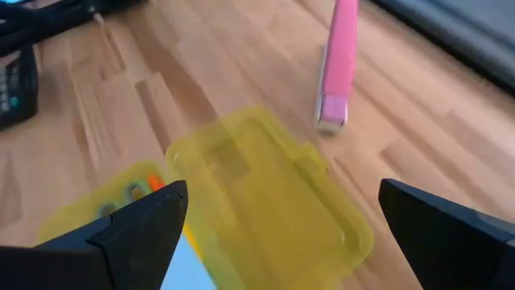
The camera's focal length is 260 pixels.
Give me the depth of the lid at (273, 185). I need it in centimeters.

Close to 30.4 centimeters.

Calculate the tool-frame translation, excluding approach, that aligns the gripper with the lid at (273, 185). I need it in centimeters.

Go 0.3 centimeters to the right and 9.5 centimeters down.

